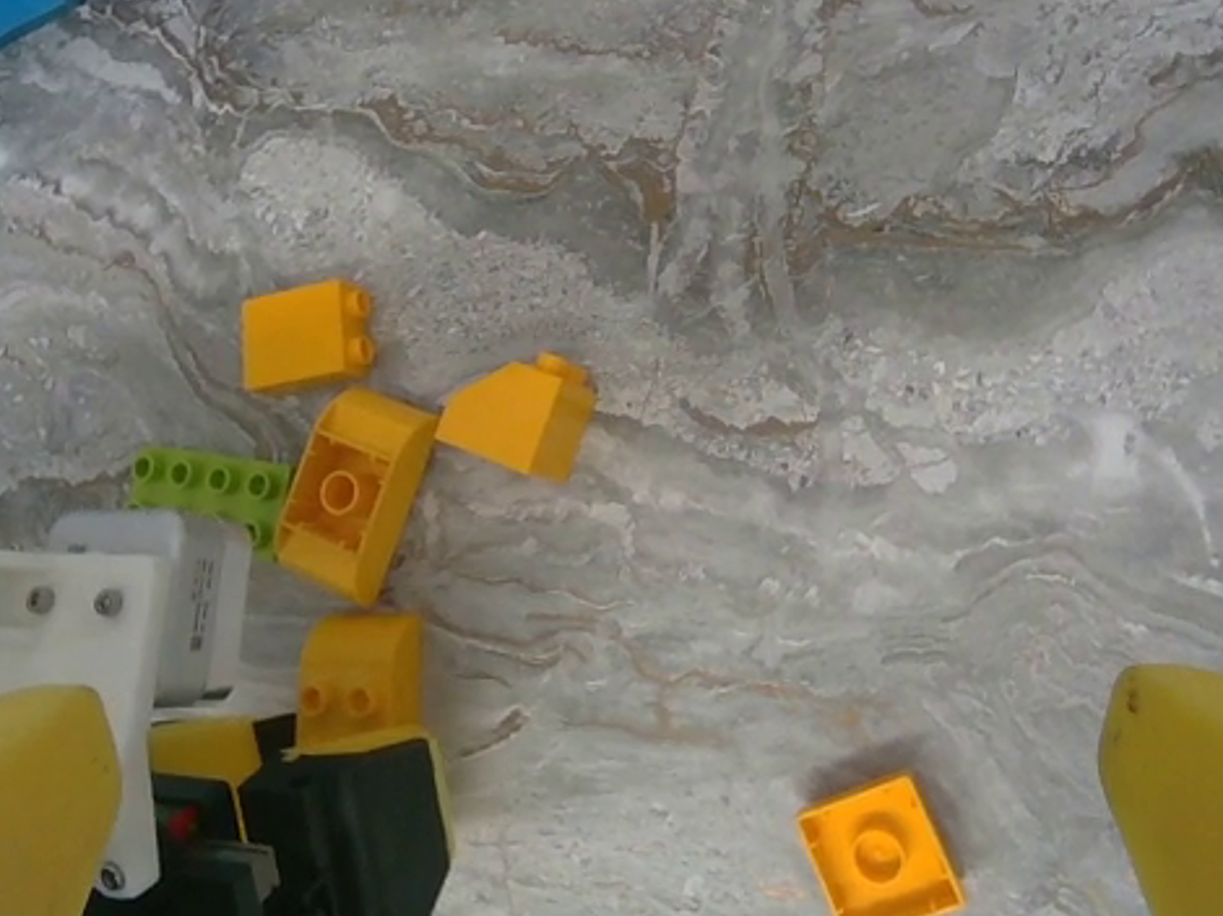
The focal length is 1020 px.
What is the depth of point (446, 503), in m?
0.321
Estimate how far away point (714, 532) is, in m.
0.292
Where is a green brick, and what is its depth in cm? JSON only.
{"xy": [243, 493], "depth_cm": 33.5}
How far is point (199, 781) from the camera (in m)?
0.222
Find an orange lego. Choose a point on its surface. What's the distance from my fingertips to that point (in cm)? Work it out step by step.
Where the fingertips would meet: pixel (608, 724), depth ≈ 9.3 cm
Orange lego: pixel (873, 844), depth ≈ 25.5 cm
Ahead = object depth − fingertip depth = 25.5 − 9.3 = 16.2 cm
Right of the fingertips ≈ 6.9 cm
Down from the fingertips ≈ 9.2 cm
Total distance = √(ahead² + right² + down²) = √(16.2² + 6.9² + 9.2²) = 19.9 cm
